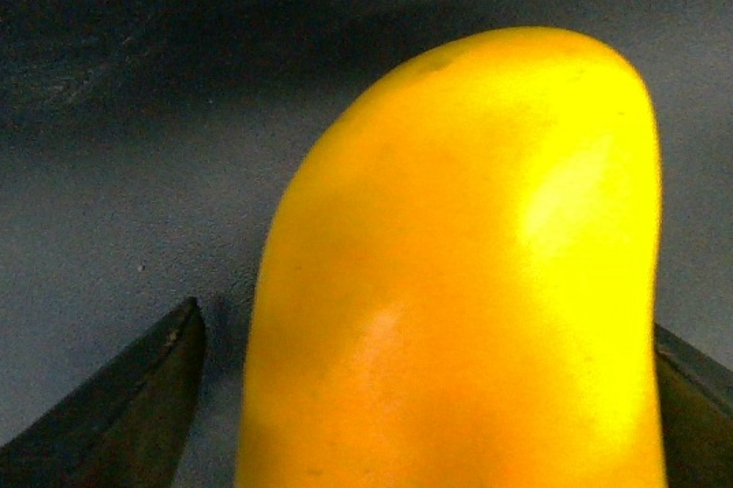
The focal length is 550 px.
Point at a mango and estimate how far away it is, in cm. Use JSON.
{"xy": [456, 293], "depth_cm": 6.7}
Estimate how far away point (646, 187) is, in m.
0.073
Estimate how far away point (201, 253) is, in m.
0.108
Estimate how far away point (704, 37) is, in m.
0.110
